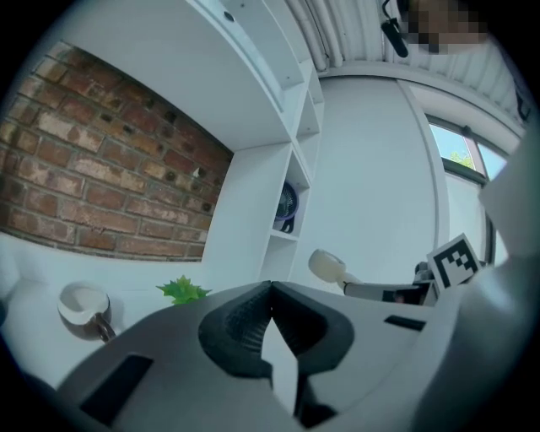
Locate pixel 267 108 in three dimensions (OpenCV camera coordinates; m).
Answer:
(-0.004, -0.241, 0.235)

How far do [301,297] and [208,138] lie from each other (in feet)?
1.867

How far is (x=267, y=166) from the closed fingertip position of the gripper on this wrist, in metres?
0.311

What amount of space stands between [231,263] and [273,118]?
0.392 m

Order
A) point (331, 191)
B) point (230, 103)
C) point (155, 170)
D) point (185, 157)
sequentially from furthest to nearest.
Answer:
point (331, 191)
point (185, 157)
point (155, 170)
point (230, 103)

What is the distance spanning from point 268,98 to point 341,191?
58.9 centimetres

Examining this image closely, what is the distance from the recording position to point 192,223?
0.448 metres

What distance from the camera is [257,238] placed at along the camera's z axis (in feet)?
1.037

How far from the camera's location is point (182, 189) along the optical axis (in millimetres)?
392

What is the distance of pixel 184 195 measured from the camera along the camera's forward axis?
0.401 meters

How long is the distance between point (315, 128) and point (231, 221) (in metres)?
0.639

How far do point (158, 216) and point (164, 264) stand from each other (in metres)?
0.154

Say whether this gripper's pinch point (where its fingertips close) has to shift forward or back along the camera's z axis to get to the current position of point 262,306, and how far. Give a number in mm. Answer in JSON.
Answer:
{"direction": "back", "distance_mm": 23}

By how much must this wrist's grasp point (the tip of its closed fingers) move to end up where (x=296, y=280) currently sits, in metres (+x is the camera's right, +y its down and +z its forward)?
(0.126, 0.269, 0.479)

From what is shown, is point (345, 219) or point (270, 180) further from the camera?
point (345, 219)

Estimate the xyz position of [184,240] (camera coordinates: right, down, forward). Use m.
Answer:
(-0.323, 0.091, 0.426)

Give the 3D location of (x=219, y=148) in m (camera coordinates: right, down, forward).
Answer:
(-0.211, -0.286, 0.484)

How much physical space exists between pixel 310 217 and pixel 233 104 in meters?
0.591

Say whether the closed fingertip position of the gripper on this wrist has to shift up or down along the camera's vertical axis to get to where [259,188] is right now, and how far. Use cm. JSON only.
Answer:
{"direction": "up", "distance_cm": 13.0}

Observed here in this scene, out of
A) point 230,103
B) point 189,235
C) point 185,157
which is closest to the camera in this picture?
point 230,103

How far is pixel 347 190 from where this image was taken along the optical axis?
2.041ft

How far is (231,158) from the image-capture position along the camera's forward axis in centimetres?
55.0

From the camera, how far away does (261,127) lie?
0.989 feet

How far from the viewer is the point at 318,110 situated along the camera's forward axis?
2.119 ft

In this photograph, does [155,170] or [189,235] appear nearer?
[155,170]

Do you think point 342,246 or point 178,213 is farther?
point 342,246

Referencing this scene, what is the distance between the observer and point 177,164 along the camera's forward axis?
1.170 ft
